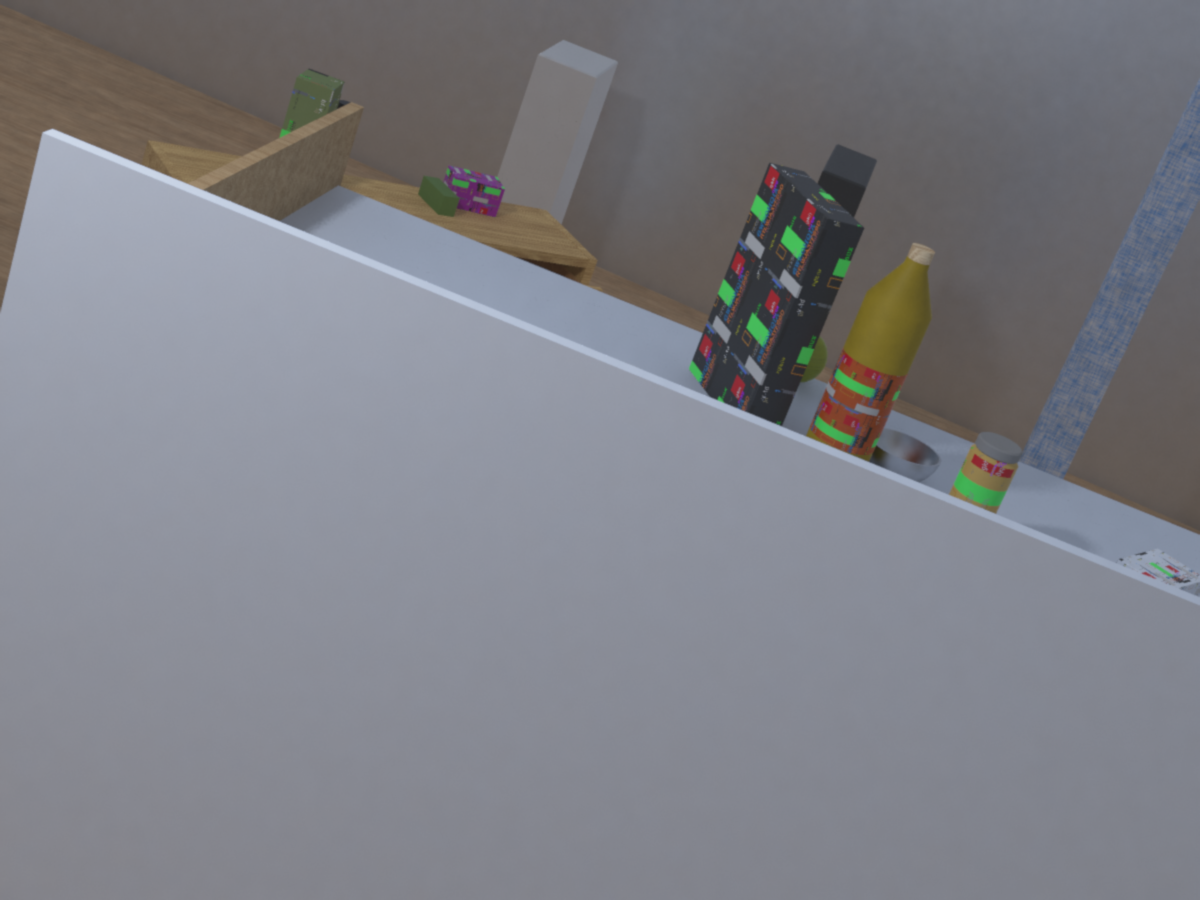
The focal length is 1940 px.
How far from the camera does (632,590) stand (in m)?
1.859

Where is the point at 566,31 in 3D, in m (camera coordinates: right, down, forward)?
(-0.098, -1.229, 5.685)

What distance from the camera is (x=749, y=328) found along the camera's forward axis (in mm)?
2518

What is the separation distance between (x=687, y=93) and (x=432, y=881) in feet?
12.901

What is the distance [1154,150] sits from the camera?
5.294 meters

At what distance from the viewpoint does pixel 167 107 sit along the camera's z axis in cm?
584.1

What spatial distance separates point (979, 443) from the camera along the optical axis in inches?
94.43

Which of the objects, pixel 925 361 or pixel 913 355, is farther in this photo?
pixel 925 361

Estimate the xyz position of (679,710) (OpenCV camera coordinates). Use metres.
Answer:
(0.078, 0.254, 1.891)

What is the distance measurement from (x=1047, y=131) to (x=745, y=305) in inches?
121.71

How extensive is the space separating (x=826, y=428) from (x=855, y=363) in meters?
0.095

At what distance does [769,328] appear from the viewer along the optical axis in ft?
8.100

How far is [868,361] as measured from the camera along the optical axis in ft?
7.928

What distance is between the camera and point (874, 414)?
244.4 cm

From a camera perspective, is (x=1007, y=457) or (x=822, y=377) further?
(x=822, y=377)

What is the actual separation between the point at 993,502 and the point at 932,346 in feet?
10.771

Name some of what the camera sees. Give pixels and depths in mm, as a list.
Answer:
- bottle [876,358]: 2412 mm
- box [775,295]: 2469 mm

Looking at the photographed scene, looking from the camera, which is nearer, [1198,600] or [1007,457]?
[1198,600]
